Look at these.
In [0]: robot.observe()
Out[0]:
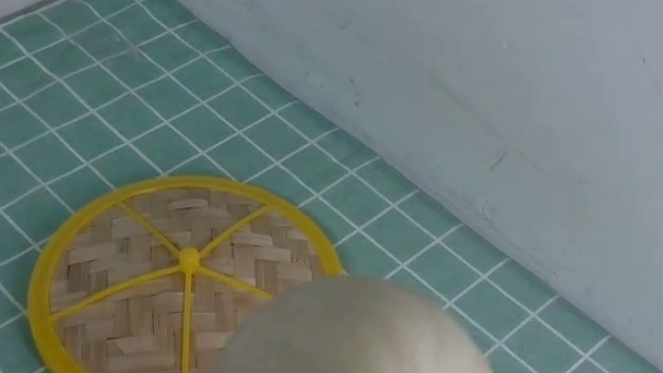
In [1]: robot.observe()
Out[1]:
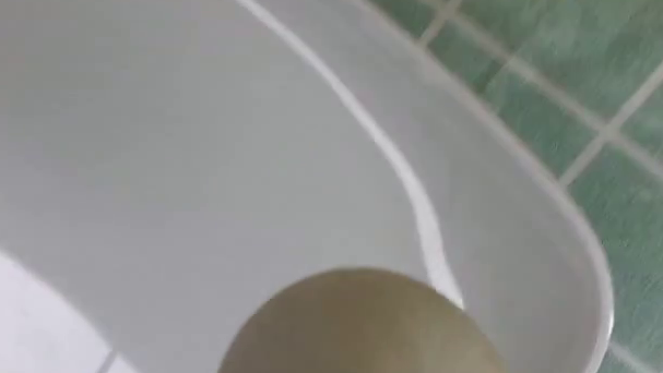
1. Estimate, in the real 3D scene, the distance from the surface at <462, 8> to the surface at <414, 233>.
2.1 in
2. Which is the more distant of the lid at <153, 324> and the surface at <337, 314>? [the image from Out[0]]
the lid at <153, 324>
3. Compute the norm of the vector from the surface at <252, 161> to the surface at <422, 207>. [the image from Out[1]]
1.8 in
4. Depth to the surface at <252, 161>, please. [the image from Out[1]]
9.8 in
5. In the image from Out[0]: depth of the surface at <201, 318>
26.8 in
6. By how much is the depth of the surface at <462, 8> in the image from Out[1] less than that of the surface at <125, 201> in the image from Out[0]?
20.9 in
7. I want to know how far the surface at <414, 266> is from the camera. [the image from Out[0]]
30.3 in
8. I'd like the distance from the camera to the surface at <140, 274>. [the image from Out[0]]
27.6 in
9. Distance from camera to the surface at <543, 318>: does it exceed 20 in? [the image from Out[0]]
yes
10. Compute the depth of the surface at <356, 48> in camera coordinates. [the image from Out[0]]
32.1 in
